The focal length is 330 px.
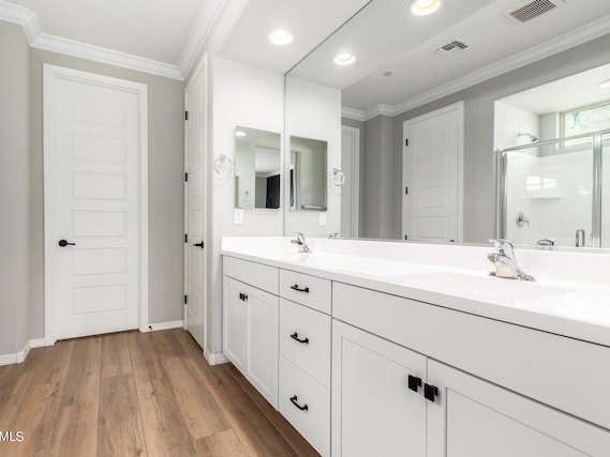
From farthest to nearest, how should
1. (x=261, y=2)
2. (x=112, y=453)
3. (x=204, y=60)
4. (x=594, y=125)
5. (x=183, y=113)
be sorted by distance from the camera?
(x=183, y=113), (x=204, y=60), (x=261, y=2), (x=112, y=453), (x=594, y=125)

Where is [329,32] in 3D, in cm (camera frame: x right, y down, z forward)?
(15, -124, 208)

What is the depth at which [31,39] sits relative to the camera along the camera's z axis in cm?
253

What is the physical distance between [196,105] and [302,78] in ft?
3.27

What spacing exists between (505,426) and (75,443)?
176cm

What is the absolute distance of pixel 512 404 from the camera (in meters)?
0.70

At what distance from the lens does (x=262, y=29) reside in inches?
79.3

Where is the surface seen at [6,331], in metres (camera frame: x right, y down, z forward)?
(-2.18, 0.75, 2.29)

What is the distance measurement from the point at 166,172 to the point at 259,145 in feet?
3.87

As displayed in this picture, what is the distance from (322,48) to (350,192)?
1002mm

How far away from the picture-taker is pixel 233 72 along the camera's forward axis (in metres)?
2.39

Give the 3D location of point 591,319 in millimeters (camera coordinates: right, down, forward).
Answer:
(507, 162, 602)

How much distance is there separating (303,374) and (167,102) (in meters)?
2.88

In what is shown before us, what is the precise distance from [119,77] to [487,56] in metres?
3.00

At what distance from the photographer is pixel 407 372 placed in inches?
36.8

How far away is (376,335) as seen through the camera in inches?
41.1

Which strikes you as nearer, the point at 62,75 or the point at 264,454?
the point at 264,454

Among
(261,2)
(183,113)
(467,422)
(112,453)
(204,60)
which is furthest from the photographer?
(183,113)

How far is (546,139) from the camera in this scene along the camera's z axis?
45.4 inches

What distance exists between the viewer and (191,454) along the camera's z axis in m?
1.42

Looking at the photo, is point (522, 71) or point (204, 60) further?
point (204, 60)

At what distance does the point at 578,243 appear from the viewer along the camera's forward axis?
3.64ft

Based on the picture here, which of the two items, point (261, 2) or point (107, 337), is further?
point (107, 337)
